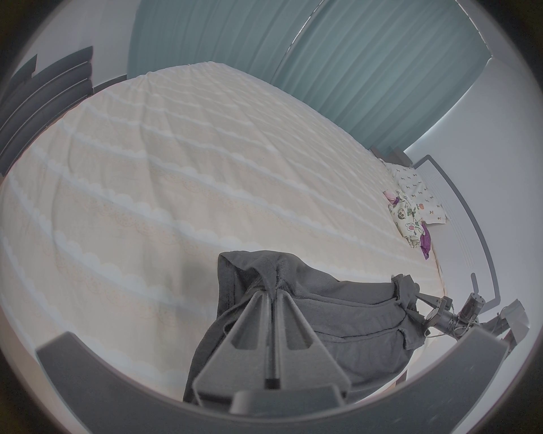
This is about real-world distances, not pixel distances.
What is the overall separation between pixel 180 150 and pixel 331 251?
11.93 inches

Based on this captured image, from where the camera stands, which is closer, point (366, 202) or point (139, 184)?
point (139, 184)

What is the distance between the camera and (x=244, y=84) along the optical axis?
1.796 ft

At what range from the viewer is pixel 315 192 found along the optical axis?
0.308 m

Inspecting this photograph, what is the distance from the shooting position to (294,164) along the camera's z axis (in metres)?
0.325

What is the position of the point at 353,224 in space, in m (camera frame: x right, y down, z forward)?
(0.199, 0.016, 0.325)

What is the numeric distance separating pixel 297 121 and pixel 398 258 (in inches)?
24.89

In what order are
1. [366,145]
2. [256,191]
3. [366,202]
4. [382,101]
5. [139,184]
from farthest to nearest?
[366,145]
[382,101]
[366,202]
[256,191]
[139,184]

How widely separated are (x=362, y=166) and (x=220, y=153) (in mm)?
703

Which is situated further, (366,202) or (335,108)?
(335,108)

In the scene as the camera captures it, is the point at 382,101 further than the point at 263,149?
Yes

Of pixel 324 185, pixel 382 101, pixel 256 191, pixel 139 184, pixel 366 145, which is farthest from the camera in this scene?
pixel 366 145

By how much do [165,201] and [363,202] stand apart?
500mm

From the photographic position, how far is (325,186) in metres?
0.343

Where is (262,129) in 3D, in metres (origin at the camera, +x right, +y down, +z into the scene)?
(-0.021, -0.231, 0.350)

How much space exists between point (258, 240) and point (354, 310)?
19.4 cm

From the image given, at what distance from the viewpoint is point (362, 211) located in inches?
15.16

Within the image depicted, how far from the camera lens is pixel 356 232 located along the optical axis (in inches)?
12.34

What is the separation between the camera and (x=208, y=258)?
151mm

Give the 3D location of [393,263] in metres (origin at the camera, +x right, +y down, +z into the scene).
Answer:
(0.362, 0.137, 0.344)

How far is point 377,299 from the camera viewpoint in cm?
23.5

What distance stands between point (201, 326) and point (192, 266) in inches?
2.44

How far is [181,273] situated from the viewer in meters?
0.131
